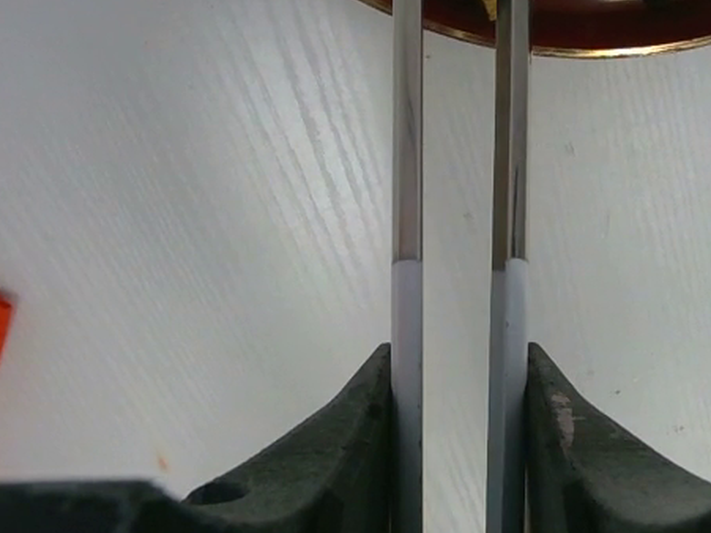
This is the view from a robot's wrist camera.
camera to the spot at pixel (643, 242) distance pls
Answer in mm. ~244mm.
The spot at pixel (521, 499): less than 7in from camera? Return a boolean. True
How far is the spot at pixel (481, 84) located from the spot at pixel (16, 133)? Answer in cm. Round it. ~15cm.
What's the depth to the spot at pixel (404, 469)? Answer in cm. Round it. ~11cm.
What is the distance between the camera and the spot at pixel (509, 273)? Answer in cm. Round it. ~11cm.
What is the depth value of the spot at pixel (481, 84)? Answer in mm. ~225mm.
